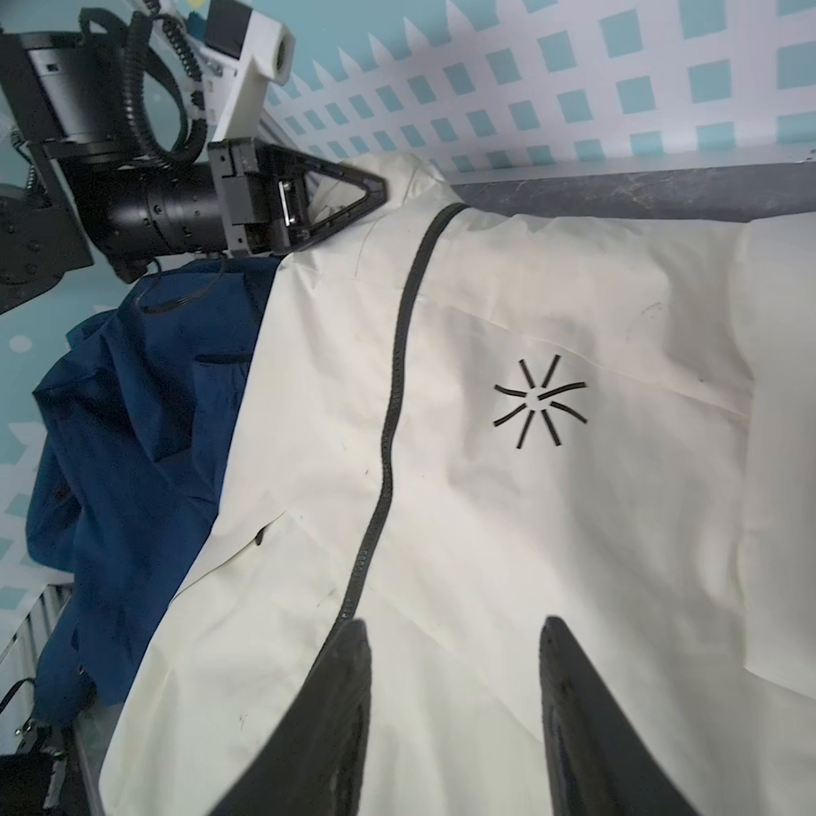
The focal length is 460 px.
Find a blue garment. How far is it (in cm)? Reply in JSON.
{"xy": [137, 398], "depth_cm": 46.8}
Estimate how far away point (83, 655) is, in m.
0.44
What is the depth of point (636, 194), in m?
0.41
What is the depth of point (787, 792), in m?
0.16
